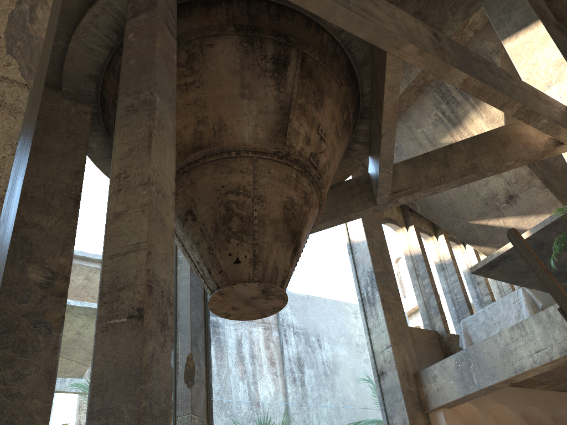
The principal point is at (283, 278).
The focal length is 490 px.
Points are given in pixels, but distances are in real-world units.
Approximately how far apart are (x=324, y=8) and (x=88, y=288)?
138 feet

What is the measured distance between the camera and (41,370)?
164 inches

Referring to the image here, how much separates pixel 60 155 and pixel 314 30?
10.2ft

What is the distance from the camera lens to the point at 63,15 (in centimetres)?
506

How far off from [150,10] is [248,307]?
2.85 m

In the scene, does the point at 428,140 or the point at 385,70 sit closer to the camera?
the point at 385,70

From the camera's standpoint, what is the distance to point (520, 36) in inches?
301

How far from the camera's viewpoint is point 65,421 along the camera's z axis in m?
17.7

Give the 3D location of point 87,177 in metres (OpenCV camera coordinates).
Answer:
(-7.90, -4.07, 19.59)

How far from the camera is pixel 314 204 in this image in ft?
17.8

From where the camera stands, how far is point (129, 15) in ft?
13.3

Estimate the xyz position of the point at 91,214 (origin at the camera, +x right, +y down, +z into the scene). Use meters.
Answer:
(-7.84, -2.59, 19.89)

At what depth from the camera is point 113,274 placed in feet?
9.07

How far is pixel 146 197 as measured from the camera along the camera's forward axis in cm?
299

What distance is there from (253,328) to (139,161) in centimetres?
4737

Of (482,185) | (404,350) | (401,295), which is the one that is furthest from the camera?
(401,295)

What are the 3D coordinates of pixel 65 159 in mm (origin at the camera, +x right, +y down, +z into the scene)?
(-2397, -1305, 5352)

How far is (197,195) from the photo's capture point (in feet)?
16.0

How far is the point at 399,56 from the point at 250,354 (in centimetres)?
4660

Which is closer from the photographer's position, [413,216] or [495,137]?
[495,137]

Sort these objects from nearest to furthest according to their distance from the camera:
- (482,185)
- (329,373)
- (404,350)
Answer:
(404,350)
(482,185)
(329,373)

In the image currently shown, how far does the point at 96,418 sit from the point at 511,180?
939cm

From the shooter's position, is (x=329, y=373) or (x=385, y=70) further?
(x=329, y=373)
